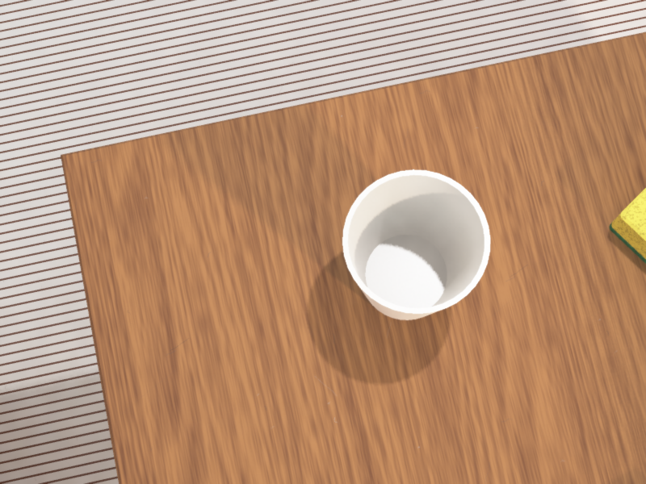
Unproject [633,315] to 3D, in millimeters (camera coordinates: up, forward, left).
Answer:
(-49, 809, -208)

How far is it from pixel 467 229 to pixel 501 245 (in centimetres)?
8.3

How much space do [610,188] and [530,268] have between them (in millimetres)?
80

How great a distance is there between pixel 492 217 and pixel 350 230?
0.143m

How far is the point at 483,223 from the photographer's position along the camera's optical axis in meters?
0.715

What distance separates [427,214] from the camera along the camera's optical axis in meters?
0.776

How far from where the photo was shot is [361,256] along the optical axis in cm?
78.3

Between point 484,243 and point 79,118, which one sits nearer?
point 484,243

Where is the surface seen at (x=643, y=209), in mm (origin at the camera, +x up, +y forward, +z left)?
(21, 787, -209)

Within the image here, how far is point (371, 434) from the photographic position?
0.793 m

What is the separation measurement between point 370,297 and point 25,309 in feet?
3.226

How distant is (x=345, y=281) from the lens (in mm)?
816

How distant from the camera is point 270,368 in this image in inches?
31.63

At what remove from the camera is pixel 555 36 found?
65.90 inches

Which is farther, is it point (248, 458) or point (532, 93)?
point (532, 93)

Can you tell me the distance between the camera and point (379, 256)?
815mm

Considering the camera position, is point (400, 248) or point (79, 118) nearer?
point (400, 248)
